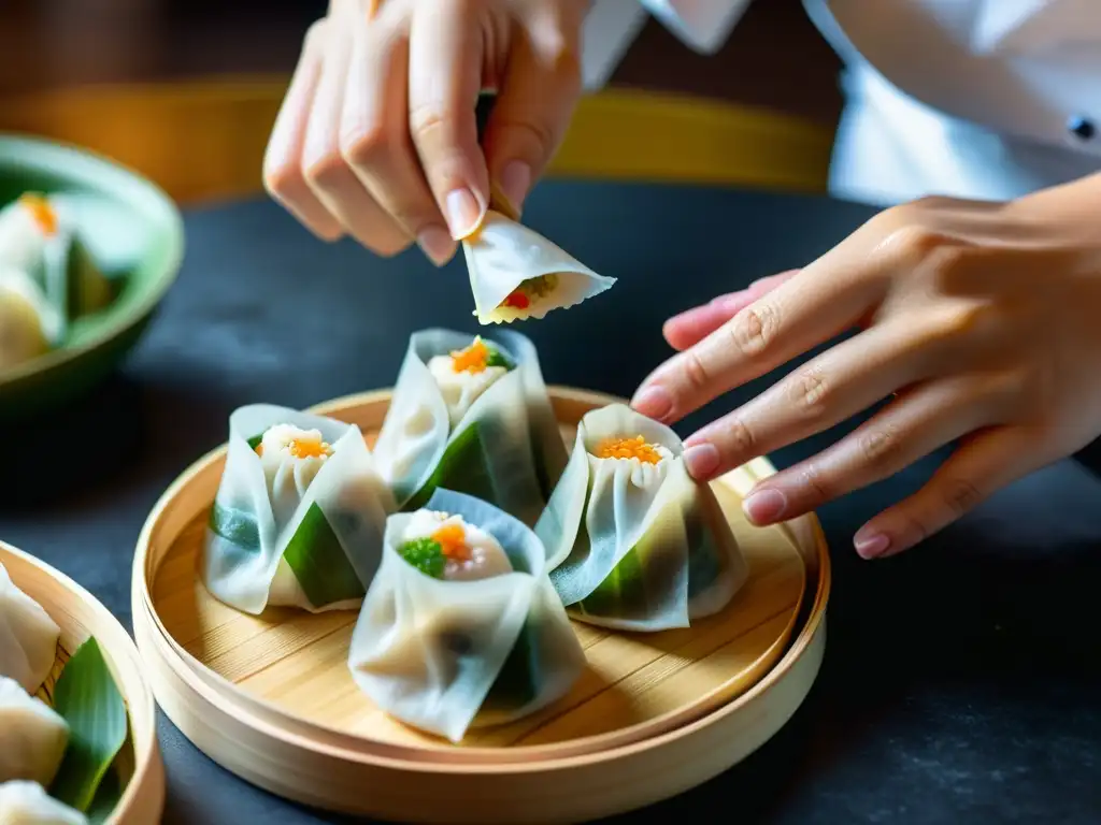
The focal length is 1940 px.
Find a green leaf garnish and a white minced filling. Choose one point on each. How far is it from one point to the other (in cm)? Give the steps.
Green leaf garnish: pixel (87, 725), depth ≈ 54.5 cm
White minced filling: pixel (474, 541), depth ≈ 59.8 cm
Gap across the image ≈ 11.7 cm
Depth gap = 59.8 − 54.5 = 5.3 cm
Straight-line distance = √(gap across the image² + depth gap²) = √(11.7² + 5.3²) = 12.8 cm
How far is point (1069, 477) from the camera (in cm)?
69.5
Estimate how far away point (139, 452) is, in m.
0.712
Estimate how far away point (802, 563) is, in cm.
64.1
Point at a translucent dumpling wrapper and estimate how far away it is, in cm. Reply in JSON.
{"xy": [462, 622], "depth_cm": 58.0}
